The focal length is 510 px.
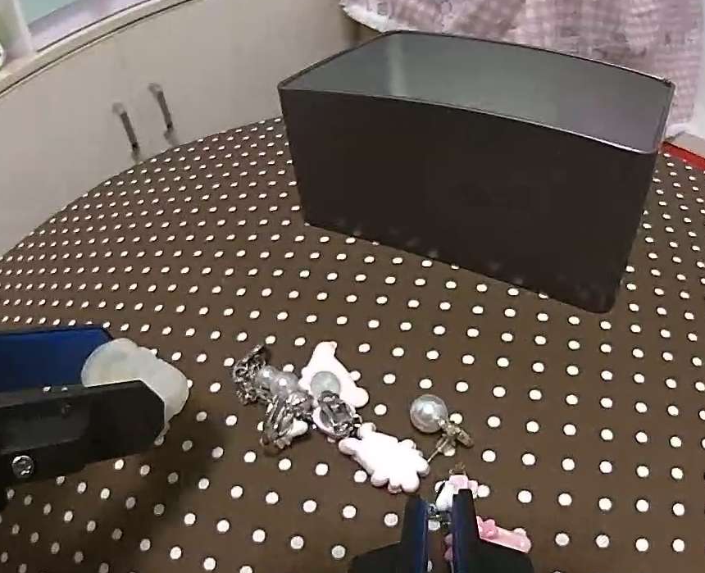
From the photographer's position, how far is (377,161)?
19.2cm

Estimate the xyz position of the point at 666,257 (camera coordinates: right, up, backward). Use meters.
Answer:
(0.137, 0.019, -0.195)

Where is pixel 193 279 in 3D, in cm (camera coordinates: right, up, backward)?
(-7.1, 0.5, -22.1)

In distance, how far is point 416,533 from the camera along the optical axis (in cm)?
9.2

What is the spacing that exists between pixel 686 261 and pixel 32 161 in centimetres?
82.4

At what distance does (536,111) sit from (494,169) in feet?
0.098

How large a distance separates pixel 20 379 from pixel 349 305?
0.121 metres

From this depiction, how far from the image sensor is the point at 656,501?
118 millimetres

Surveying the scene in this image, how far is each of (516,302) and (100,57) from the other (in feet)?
2.555

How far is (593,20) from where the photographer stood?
2.414 feet

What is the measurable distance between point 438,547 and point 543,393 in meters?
0.061

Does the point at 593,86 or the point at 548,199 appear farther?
the point at 593,86

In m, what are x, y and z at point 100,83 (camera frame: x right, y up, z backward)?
(-0.407, 0.341, -0.697)

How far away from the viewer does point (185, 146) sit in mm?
335

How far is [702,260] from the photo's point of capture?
0.192 meters

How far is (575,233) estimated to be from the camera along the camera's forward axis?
0.161m

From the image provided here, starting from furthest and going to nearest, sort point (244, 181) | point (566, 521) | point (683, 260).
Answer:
1. point (244, 181)
2. point (683, 260)
3. point (566, 521)

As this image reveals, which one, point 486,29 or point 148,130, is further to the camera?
point 148,130

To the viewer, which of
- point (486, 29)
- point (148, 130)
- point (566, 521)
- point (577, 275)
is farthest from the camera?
point (148, 130)

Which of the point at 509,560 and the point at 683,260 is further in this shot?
the point at 683,260

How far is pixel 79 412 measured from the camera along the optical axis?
3.96 inches

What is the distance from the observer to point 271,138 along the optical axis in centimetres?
32.1

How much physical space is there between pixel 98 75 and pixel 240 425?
2.485 ft
